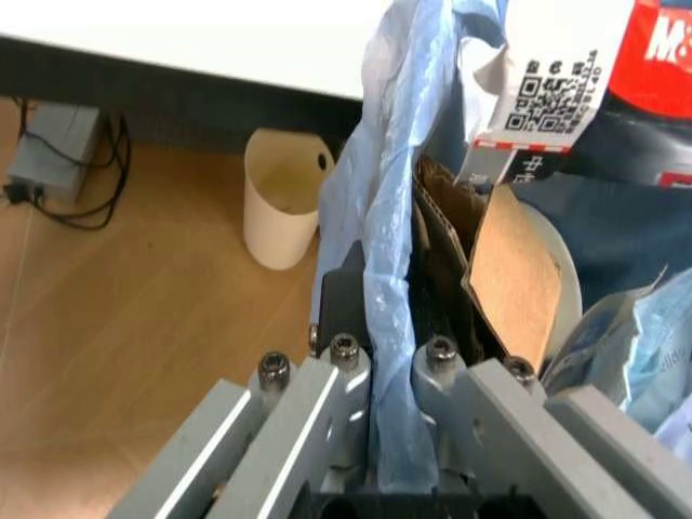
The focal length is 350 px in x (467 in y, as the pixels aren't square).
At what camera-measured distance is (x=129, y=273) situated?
2.846 feet

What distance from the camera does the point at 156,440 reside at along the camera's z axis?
0.748 meters

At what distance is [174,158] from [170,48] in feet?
3.176

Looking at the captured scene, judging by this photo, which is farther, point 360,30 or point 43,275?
point 43,275

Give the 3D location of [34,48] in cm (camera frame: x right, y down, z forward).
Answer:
(-13.6, -7.0, 15.3)

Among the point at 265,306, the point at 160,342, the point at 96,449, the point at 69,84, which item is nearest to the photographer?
the point at 69,84

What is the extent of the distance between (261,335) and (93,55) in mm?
796

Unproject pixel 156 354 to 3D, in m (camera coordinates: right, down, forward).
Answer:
(-0.442, 0.164, 0.822)

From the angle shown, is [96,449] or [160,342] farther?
[160,342]

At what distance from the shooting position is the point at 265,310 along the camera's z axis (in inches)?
37.40

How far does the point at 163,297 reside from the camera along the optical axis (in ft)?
2.872

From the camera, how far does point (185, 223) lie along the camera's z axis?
0.965 metres

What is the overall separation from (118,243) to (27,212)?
0.206 metres

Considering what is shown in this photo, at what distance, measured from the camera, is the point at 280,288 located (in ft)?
3.245

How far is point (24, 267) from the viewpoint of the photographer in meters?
0.797

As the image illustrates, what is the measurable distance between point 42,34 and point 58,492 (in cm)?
79.1

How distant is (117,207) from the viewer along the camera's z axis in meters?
0.919
